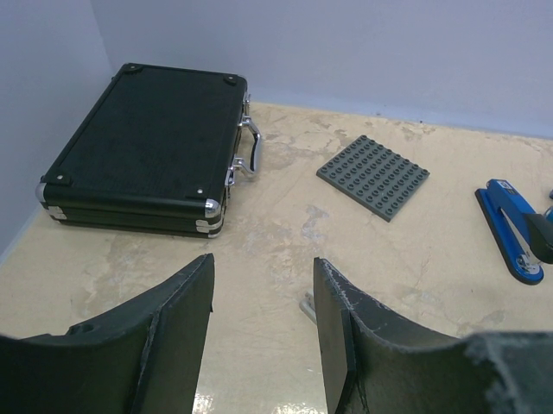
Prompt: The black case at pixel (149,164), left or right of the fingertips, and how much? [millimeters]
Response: 150 millimeters left

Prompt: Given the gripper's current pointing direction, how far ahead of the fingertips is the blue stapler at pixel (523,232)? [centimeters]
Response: 17.1 centimeters

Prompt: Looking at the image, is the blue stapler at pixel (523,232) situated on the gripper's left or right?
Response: Right

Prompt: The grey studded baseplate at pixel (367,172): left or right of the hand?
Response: Right

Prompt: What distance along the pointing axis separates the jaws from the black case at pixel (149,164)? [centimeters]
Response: 23.0 centimeters

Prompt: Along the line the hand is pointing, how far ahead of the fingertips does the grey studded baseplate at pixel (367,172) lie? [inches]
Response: 11.7 inches

